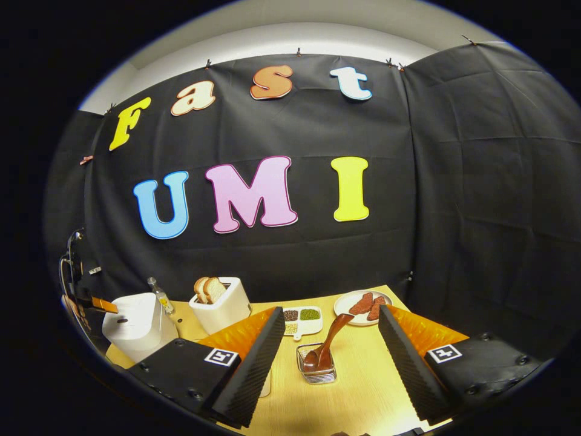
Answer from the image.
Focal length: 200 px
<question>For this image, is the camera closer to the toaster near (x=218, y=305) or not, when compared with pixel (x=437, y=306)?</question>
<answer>Yes</answer>
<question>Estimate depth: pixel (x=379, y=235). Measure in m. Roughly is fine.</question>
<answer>About 0.82 metres</answer>
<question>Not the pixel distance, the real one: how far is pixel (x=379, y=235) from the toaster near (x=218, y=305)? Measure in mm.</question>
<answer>About 737 millimetres</answer>
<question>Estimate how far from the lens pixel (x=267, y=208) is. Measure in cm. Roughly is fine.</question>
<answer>About 79 centimetres</answer>
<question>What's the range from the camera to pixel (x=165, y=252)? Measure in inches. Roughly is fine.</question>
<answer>About 30 inches</answer>
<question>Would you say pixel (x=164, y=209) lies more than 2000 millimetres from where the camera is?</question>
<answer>No</answer>
